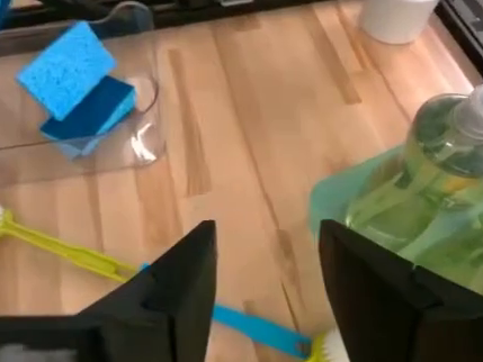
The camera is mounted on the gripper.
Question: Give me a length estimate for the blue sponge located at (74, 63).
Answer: 100 mm

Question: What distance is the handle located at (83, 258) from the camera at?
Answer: 376 mm

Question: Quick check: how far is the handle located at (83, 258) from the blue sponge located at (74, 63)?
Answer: 224 mm

